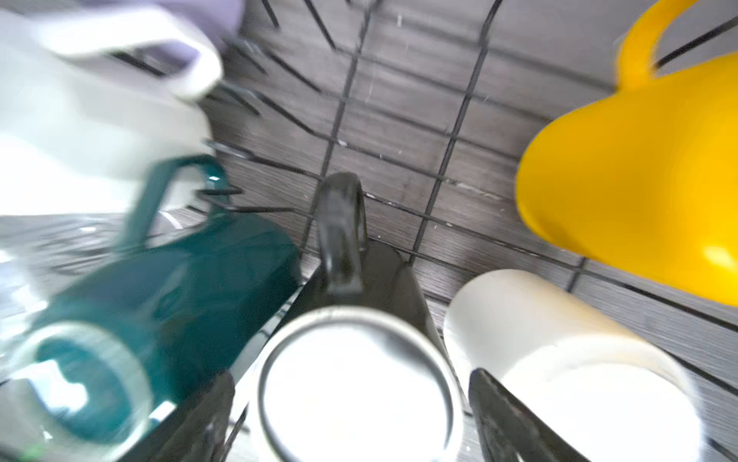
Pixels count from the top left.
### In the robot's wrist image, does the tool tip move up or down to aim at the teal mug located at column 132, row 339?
Up.

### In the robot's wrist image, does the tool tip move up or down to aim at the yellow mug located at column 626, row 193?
Up.

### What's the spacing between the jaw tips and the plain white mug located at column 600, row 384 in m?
0.091 m.

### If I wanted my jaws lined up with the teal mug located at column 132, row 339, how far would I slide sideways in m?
Left 0.072 m.

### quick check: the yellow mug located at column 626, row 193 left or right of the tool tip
Right.

